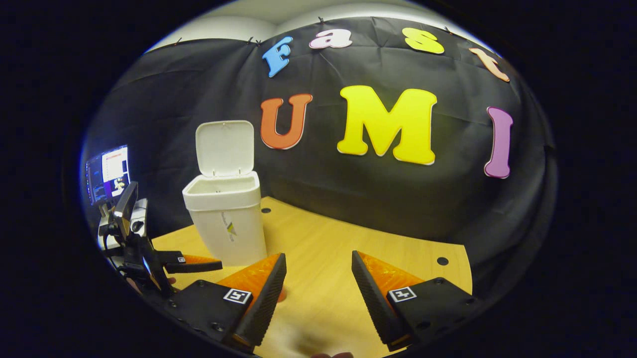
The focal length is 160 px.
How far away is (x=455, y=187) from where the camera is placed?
16.65 inches

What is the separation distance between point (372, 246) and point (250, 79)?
1213 millimetres

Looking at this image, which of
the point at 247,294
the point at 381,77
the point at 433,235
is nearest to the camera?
the point at 247,294

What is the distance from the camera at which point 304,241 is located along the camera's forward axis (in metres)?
0.556

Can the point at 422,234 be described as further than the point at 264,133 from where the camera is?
No

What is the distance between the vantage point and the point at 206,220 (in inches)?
11.18

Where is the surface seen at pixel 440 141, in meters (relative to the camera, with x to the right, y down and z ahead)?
(0.408, -0.160, 0.411)

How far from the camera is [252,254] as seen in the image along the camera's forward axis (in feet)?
1.266

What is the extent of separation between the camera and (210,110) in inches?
26.66

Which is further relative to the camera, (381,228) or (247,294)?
(381,228)

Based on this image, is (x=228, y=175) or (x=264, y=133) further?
(x=264, y=133)

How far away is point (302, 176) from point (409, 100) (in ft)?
1.881

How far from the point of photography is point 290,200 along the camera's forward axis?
80.1 cm

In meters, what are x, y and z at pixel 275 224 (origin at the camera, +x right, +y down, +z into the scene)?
(-0.190, 0.203, 0.645)

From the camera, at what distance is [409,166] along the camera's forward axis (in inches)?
19.15

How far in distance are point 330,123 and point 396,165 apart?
0.312 metres

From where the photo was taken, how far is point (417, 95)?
40.0 centimetres

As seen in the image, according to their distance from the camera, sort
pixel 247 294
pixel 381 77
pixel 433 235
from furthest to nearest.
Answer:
pixel 433 235
pixel 381 77
pixel 247 294

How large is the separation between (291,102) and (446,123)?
2.155 ft

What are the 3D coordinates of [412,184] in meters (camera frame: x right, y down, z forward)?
(0.328, 0.005, 0.501)

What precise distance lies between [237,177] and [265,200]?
39.4cm

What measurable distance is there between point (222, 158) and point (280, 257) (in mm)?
462

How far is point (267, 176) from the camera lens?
32.35 inches
